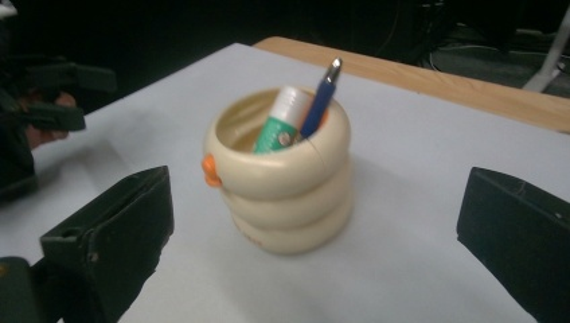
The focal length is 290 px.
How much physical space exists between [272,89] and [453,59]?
176.5 cm

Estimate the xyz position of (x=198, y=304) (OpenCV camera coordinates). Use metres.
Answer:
(-0.063, 0.105, 0.212)

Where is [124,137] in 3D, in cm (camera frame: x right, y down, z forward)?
(-22.2, -3.2, 40.3)

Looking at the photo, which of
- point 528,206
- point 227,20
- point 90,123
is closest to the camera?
point 528,206

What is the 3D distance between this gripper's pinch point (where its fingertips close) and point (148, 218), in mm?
58

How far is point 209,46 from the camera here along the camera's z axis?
1154 millimetres

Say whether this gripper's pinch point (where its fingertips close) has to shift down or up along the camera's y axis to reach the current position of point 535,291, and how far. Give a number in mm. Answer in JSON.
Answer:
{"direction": "down", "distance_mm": 24}

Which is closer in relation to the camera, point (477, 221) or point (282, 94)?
point (477, 221)

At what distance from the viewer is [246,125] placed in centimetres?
23.9

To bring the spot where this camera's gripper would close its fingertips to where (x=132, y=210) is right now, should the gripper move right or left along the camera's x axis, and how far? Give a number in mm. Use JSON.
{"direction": "left", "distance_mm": 44}

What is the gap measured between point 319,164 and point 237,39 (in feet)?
4.047

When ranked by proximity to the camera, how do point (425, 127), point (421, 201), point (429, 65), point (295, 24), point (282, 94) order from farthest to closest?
point (429, 65)
point (295, 24)
point (425, 127)
point (421, 201)
point (282, 94)

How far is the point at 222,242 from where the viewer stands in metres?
0.249

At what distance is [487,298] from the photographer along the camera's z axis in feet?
0.598

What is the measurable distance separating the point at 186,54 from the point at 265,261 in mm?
1039

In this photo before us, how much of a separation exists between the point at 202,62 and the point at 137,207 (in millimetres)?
541

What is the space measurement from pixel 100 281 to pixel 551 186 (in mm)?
305

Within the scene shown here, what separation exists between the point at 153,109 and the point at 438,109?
0.396 m

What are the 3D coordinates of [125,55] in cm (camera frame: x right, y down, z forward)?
(-49.8, -33.0, 91.1)

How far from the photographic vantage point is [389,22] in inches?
53.73

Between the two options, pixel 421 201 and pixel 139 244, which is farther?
pixel 421 201

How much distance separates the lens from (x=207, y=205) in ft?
0.929

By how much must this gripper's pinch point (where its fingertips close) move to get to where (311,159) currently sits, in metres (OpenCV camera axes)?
(0.007, -0.008, 0.057)

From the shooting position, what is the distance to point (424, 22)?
5.169 feet

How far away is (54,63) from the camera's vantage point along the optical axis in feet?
1.044

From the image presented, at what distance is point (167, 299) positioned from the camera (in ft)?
0.721

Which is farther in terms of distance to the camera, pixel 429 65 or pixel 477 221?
pixel 429 65
